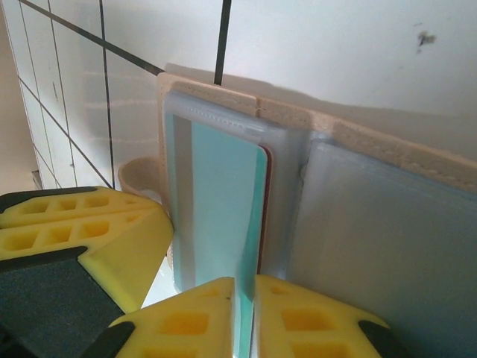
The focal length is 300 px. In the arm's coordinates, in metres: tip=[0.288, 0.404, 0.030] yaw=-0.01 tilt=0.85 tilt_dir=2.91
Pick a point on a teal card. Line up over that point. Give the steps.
Teal card: at (224, 209)
Going straight down, the gripper lands at: (253, 285)
Gap right in the image ≈ -0.013 m
Gap up in the image ≈ 0.023 m
Image right, in the arm's axes = (cos(yaw), sin(yaw)) = (cos(-0.01), sin(-0.01)) = (1.000, -0.010)
Image up, in the arm's axes = (-sin(yaw), cos(yaw)) = (0.010, 1.000)
Move = gap right × image right + gap up × image up = -0.013 × (1.000, -0.010) + 0.023 × (0.010, 1.000) = (-0.013, 0.023) m
New position = tip + move = (0.288, 0.404) + (-0.013, 0.023) = (0.275, 0.427) m
Distance to move = √((-0.013)² + 0.023²) = 0.026 m
Lined up to begin with (within 0.02 m)? 0.026 ≥ 0.02, so no
